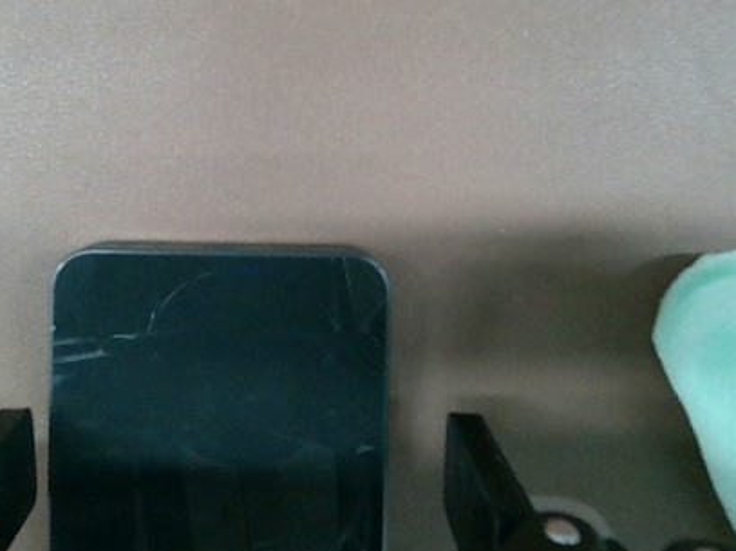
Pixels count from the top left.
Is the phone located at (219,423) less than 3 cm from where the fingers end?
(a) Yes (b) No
a
